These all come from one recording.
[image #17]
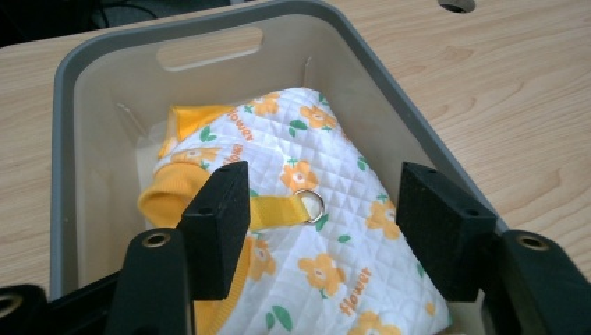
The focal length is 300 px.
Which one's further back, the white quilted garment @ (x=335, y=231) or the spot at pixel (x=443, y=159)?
The white quilted garment @ (x=335, y=231)
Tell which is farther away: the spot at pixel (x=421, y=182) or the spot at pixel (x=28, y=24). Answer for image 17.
The spot at pixel (x=28, y=24)
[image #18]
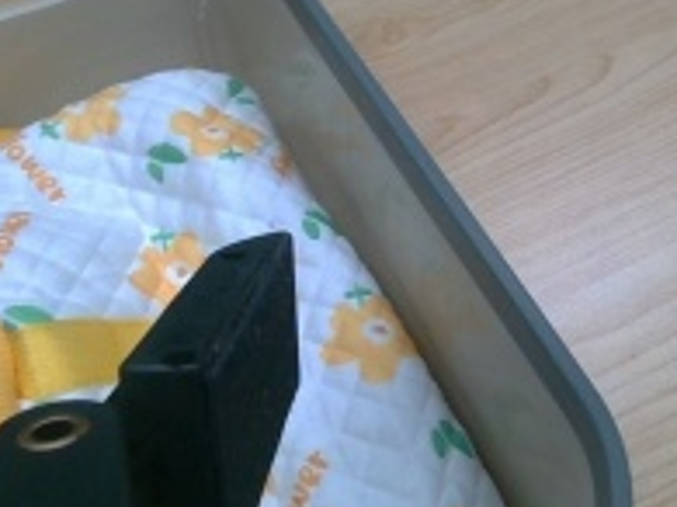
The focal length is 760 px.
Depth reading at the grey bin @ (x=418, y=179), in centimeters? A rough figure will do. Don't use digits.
Nineteen centimetres
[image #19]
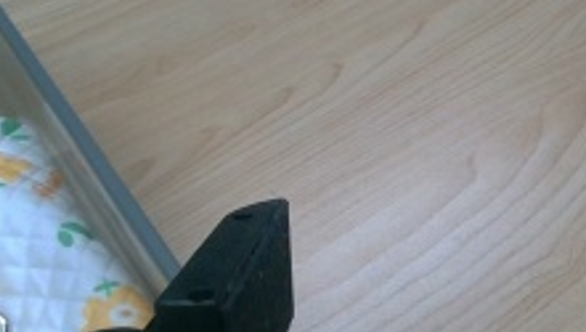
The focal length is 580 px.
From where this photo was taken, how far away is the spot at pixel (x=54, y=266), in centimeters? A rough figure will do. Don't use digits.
Twenty-three centimetres
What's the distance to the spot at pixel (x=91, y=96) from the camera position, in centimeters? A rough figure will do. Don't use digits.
Thirty-three centimetres
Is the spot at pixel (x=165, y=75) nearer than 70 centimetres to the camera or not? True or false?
True
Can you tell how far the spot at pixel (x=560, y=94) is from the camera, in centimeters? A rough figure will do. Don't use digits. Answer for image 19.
Thirty-one centimetres
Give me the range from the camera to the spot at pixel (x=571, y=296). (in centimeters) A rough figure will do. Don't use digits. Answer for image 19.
Twenty-four centimetres
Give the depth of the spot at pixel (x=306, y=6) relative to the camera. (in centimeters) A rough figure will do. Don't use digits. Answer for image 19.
Thirty-seven centimetres
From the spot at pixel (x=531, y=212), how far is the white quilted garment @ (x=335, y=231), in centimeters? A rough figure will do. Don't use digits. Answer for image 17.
Seventeen centimetres
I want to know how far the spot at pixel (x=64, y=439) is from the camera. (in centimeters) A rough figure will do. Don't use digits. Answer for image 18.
Seven centimetres
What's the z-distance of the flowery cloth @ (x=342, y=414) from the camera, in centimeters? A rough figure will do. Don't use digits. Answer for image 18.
Twenty-one centimetres
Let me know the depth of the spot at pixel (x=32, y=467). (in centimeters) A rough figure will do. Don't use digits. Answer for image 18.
Seven centimetres
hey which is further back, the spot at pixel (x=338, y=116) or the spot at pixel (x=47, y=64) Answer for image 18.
The spot at pixel (x=47, y=64)
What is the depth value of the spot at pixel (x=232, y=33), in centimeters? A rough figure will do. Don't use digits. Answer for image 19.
Thirty-six centimetres
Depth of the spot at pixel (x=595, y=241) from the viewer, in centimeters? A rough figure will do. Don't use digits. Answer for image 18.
Twenty-eight centimetres
